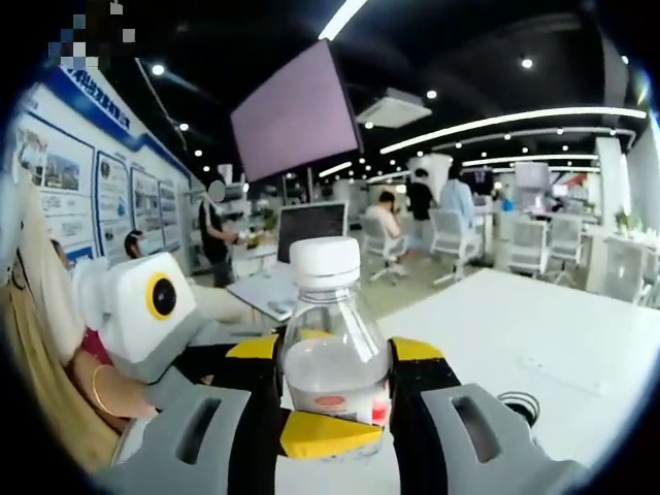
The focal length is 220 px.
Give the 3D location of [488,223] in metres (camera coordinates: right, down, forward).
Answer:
(2.560, -0.338, 2.985)

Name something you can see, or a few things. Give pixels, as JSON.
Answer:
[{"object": "table", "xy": [536, 340]}]

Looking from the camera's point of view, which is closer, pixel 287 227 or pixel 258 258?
pixel 287 227

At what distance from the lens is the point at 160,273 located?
0.318ft

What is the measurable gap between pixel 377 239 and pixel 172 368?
2741mm

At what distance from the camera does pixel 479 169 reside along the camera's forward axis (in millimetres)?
2670

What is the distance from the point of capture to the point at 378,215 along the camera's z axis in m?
2.588

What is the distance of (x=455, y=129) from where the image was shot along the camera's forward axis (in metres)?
3.422

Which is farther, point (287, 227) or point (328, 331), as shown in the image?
point (287, 227)

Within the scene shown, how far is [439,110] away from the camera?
3.032m

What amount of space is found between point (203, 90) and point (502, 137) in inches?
228.08

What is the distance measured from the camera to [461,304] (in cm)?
66.9

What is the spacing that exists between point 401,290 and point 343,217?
2.180 meters

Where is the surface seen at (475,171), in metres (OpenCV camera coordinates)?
(2.157, -1.095, 2.705)

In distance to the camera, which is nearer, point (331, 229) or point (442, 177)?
point (331, 229)

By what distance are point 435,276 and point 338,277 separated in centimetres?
309.0

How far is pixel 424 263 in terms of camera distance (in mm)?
3347

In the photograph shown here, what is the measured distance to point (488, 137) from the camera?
144.42 inches
